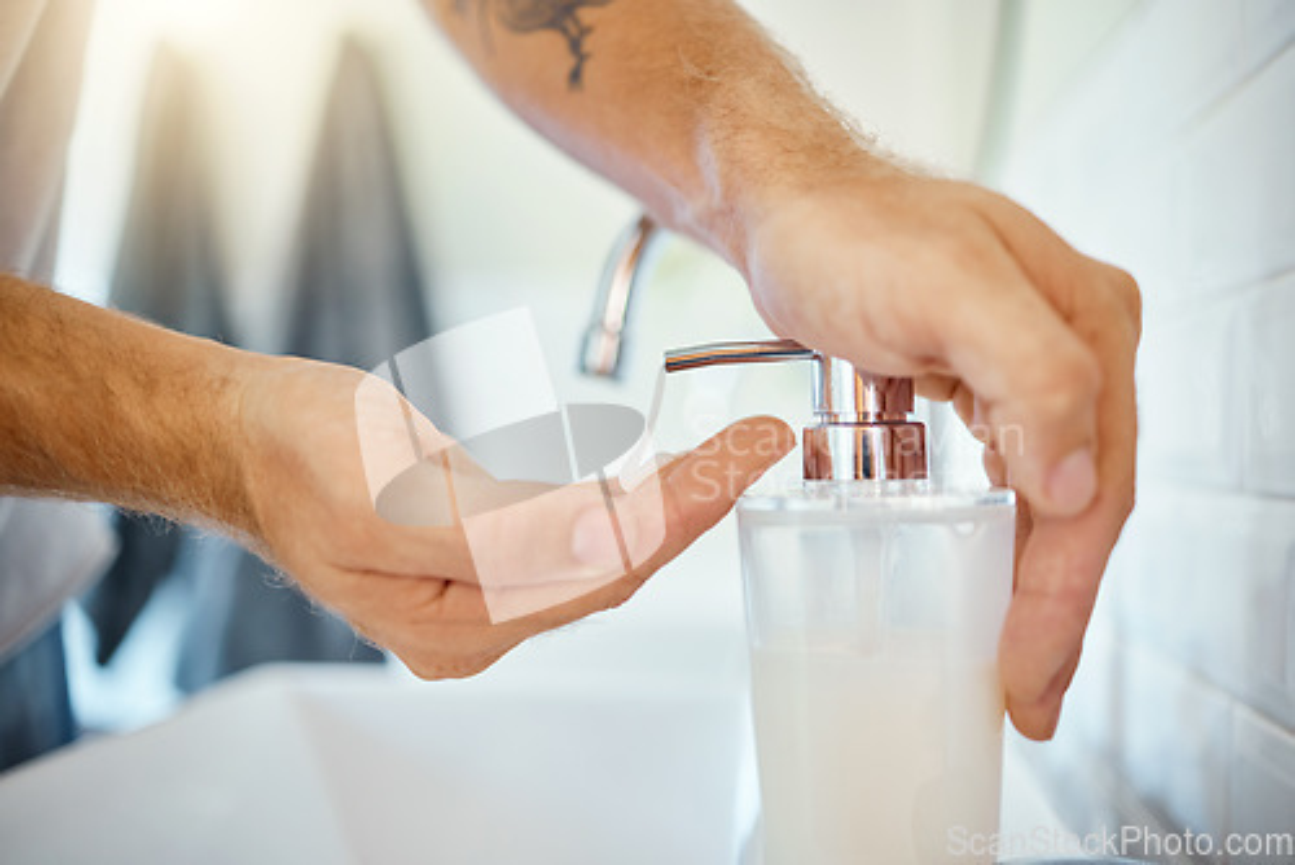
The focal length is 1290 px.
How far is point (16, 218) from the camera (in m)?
0.62
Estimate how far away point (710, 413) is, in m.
0.77
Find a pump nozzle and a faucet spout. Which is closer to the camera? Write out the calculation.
Pump nozzle: at (837, 413), depth ≈ 40.0 cm
Faucet spout: at (615, 301), depth ≈ 51.5 cm
Comparison: 40.0 < 51.5
Closer: pump nozzle
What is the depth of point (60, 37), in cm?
66.4
